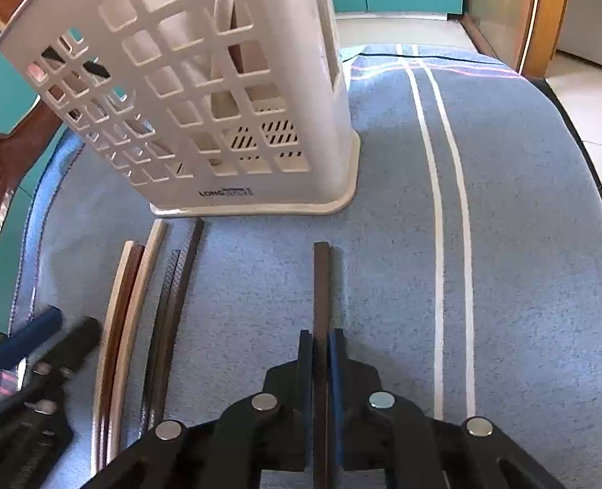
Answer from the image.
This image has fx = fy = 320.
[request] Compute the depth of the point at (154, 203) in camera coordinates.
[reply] Close to 18.1 centimeters.
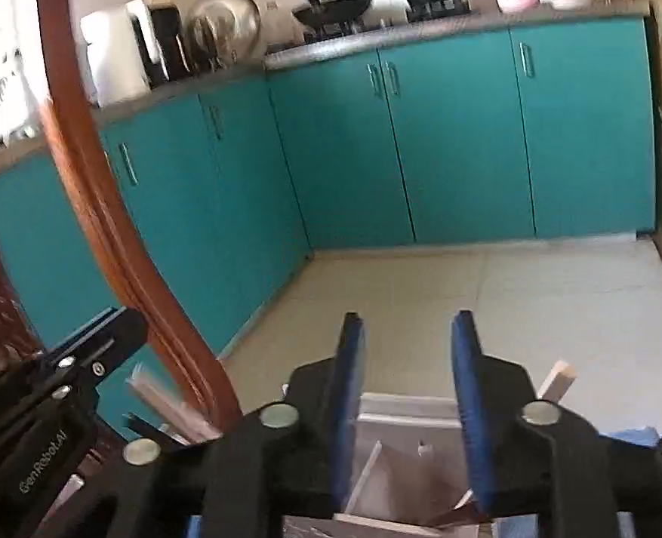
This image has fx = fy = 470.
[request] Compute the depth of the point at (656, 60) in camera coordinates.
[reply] Close to 96.6 centimeters.
